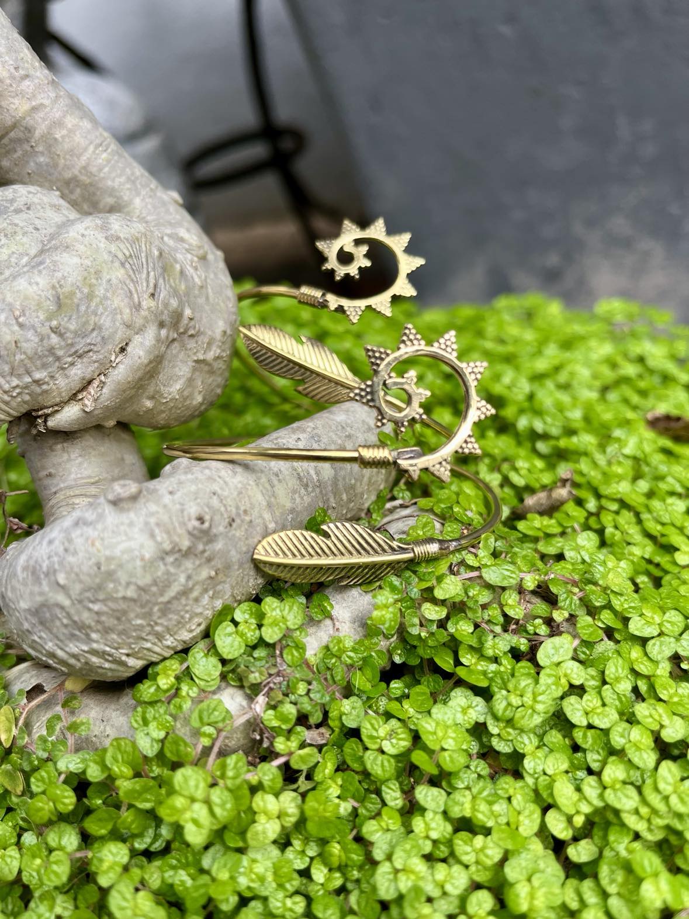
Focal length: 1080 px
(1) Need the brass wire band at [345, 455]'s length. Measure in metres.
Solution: close to 0.070 m
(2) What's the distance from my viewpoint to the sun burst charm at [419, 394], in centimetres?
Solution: Roughly 22.2 cm.
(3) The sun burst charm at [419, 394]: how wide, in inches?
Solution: roughly 1.2 in
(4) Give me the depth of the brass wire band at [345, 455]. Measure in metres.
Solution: Close to 0.215 m.
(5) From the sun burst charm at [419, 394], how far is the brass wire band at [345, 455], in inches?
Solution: About 0.8 in, straight-line.
